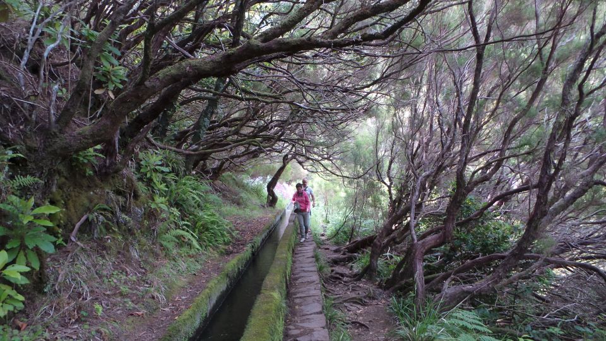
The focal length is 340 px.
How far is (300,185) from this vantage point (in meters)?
9.49

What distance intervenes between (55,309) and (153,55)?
3120 millimetres

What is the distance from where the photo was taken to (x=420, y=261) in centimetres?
570

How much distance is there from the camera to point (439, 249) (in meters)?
6.97

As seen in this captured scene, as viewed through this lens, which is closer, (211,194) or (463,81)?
(463,81)

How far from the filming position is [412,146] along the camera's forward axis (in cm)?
733

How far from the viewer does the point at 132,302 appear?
4.34m

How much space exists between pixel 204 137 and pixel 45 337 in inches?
246

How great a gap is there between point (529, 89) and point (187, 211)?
23.2 ft

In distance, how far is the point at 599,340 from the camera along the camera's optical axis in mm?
4141

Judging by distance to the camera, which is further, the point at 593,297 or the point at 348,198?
the point at 348,198

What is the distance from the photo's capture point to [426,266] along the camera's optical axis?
700 centimetres

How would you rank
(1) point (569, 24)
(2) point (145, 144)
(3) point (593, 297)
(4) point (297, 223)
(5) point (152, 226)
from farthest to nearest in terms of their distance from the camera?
(4) point (297, 223), (2) point (145, 144), (5) point (152, 226), (3) point (593, 297), (1) point (569, 24)

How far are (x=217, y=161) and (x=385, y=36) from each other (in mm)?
12238

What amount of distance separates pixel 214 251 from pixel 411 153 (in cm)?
472

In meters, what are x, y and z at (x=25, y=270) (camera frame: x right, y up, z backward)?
(-2.16, -0.78, -2.68)

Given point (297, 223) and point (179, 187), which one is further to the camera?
point (297, 223)

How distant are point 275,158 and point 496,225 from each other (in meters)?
14.0

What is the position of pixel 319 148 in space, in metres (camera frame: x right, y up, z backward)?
(0.54, 0.70, -11.09)

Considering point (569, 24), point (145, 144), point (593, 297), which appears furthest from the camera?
point (145, 144)

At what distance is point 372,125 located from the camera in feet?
44.7

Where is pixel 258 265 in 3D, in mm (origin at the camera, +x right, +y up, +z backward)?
(-1095, -2339, -8484)

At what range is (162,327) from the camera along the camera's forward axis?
13.8 feet
